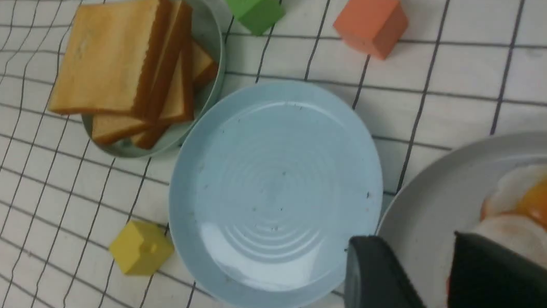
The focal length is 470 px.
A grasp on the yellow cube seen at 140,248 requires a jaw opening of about 4.9 cm.
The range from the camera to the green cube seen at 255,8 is 40.6 cm.
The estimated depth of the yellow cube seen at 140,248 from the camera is 40.1 cm.
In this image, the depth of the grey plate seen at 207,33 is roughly 46.0 cm.
